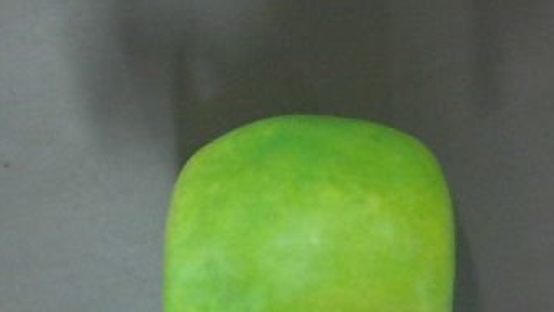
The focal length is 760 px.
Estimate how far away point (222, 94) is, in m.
0.22
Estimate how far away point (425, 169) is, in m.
0.18
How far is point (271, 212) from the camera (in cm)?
16.7
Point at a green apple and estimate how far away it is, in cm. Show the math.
Location: (310, 260)
Endpoints: (164, 270), (450, 284)
Size in pixels = √((450 − 164)² + (284 − 270)²) = 286 px
Real size ≈ 6.6 cm
Depth = focal length × real size / size in pixels = 760 × 6.6 / 286 = 17.5 cm
